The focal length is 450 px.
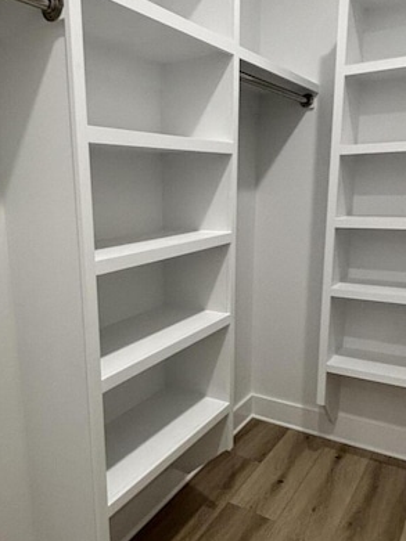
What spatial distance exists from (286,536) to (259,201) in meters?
1.65

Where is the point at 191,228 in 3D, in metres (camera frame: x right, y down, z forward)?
(-0.06, -0.15, 1.77)

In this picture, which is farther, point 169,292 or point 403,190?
point 403,190

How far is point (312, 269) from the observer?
2.50m

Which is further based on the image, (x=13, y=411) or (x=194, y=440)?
(x=194, y=440)

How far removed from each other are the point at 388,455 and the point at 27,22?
2.45 meters

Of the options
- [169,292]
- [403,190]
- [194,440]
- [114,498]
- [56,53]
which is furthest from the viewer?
[403,190]

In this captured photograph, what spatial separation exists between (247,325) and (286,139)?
103cm

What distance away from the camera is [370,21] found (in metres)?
2.24

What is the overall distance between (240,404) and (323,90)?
171cm

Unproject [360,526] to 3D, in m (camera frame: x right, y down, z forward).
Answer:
(0.62, 1.04, 1.88)

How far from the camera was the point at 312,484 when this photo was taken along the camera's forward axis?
6.99ft

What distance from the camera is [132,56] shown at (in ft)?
5.29

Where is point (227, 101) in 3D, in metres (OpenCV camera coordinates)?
(0.07, -0.58, 1.63)

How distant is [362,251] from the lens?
237 centimetres

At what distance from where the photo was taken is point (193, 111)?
171 centimetres

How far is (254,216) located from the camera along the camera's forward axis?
8.53 feet

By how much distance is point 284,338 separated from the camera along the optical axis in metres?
2.62

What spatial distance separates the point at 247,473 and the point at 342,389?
700 mm

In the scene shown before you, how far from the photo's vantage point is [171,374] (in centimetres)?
188

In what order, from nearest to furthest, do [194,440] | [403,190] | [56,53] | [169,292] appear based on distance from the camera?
[56,53] < [194,440] < [169,292] < [403,190]

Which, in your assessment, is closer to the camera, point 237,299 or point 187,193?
point 187,193

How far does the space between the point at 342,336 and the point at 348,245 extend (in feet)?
1.57
